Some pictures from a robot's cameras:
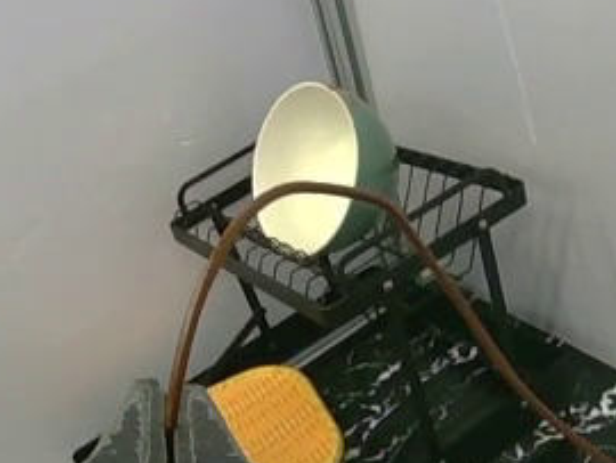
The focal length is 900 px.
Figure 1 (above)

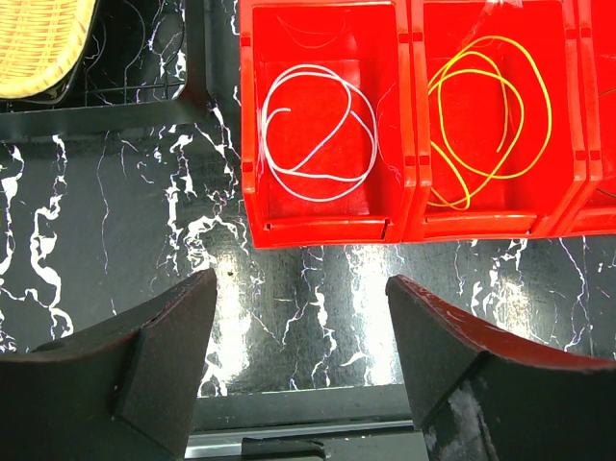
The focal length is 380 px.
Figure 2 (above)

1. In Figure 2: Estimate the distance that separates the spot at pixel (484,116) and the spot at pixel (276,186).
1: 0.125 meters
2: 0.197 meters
2
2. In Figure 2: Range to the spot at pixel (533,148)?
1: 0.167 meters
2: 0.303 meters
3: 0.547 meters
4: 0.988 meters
2
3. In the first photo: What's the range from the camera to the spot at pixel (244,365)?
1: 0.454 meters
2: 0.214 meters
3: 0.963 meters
3
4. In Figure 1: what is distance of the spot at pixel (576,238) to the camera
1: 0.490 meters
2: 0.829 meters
2
